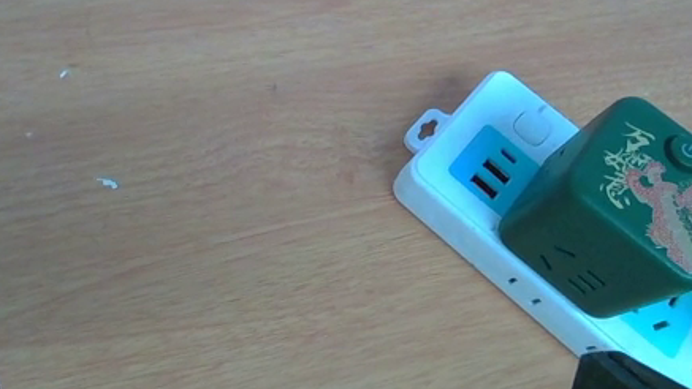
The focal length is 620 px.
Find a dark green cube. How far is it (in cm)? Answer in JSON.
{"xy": [626, 217], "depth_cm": 20.3}
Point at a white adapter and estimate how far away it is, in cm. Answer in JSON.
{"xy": [461, 192], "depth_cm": 26.5}
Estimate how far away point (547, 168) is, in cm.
25.0
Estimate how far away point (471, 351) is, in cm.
26.8
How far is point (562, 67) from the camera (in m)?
0.340
